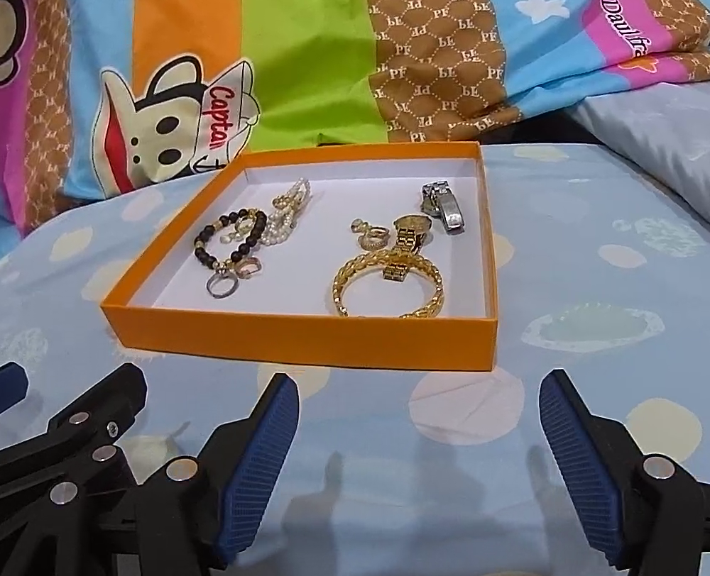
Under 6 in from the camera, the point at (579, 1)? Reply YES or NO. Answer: NO.
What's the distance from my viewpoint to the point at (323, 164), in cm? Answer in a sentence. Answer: Along the camera's viewing axis, the point at (323, 164) is 36.5 cm out.
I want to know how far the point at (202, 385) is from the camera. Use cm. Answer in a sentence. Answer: The camera is separated from the point at (202, 385) by 20.6 cm.
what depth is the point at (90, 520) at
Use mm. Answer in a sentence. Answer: Along the camera's viewing axis, the point at (90, 520) is 67 mm out.
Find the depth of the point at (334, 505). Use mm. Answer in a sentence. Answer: The depth of the point at (334, 505) is 149 mm.
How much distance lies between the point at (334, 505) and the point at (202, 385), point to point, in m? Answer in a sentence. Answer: The straight-line distance between the point at (334, 505) and the point at (202, 385) is 0.093 m.
